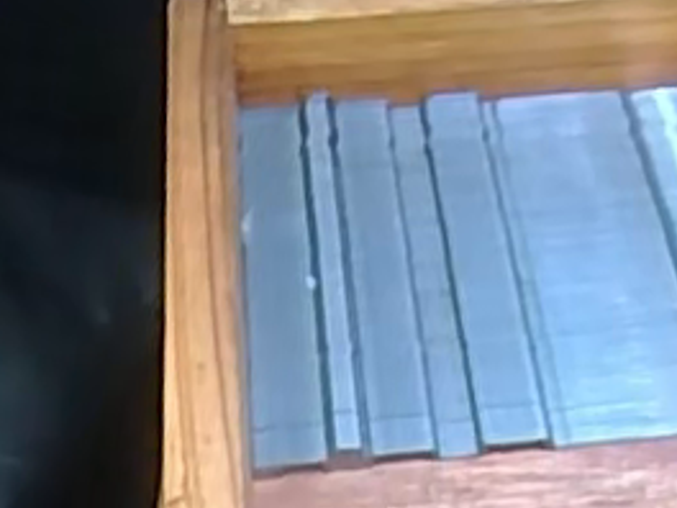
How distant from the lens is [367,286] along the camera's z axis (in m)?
0.288

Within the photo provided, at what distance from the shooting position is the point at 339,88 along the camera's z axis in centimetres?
32.3

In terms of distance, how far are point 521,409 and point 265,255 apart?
0.208 feet

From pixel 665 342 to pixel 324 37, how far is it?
9.6 cm

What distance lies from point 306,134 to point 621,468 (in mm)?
102

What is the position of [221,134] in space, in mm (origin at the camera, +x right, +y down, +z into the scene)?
(-23, -23, 286)

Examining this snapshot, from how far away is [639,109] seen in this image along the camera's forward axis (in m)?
0.324

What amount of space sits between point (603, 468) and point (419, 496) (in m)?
0.033

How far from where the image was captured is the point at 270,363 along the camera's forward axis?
275mm

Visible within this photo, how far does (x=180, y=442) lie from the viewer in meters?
0.234

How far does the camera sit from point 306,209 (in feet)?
0.993

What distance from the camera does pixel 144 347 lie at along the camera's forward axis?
2.429 feet

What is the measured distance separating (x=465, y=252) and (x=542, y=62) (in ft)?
0.177

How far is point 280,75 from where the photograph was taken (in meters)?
0.320

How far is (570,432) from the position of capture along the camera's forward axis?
0.266 meters

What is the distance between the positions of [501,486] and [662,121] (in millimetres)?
101

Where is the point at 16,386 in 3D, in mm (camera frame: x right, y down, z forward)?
(-160, 66, 742)

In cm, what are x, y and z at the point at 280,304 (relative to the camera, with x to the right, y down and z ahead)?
(-1.1, 1.0, 28.6)
